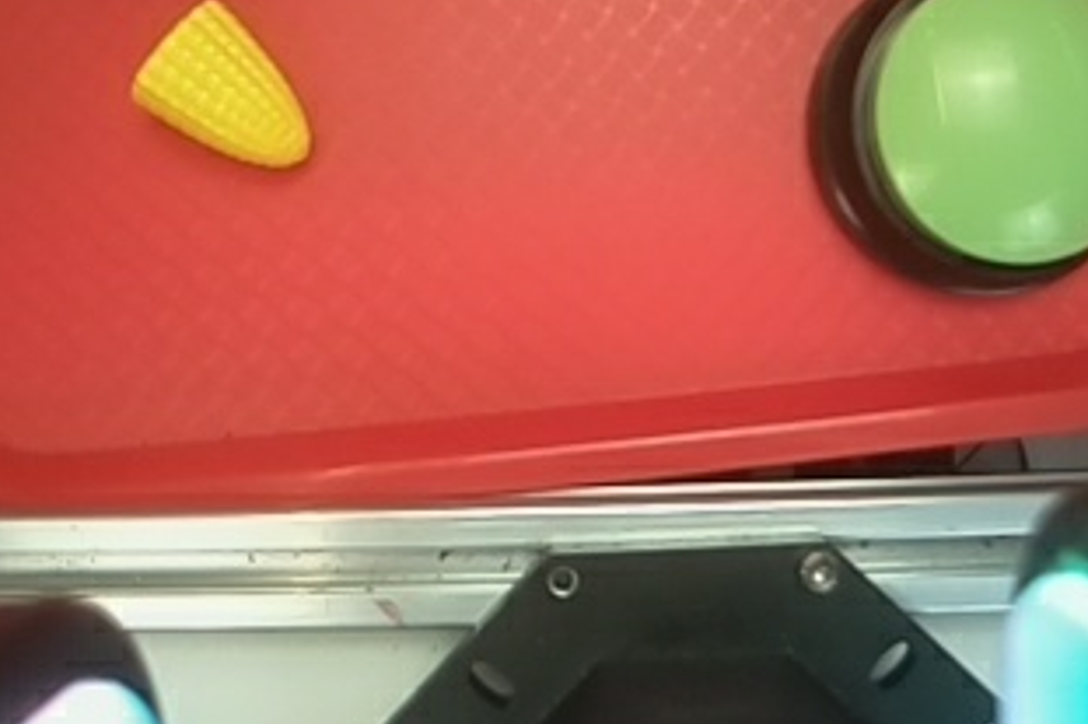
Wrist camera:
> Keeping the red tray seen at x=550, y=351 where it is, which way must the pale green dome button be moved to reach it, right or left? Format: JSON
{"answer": "left"}
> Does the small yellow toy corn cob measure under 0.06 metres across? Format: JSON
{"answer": true}
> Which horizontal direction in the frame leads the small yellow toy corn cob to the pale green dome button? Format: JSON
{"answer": "right"}
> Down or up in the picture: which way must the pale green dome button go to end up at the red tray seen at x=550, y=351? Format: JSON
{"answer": "down"}
